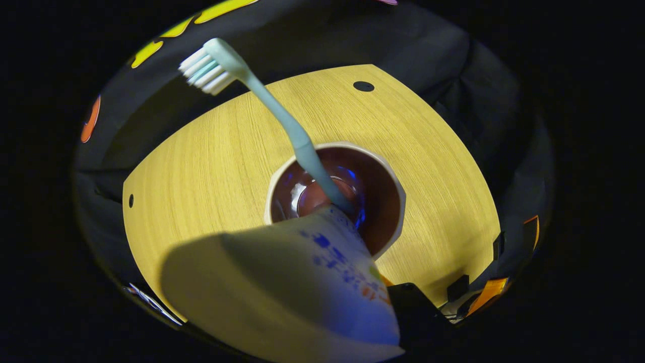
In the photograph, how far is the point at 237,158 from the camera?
0.251 metres
